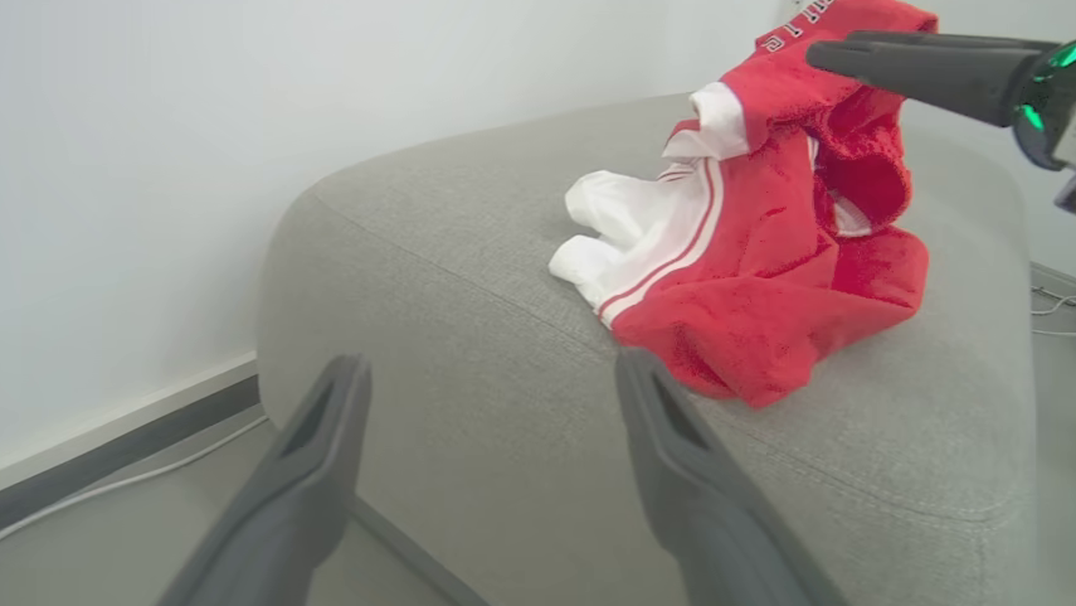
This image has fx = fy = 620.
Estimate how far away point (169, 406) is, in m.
0.662
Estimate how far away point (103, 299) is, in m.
0.555
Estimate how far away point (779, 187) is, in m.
0.348
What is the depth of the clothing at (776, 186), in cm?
35.8
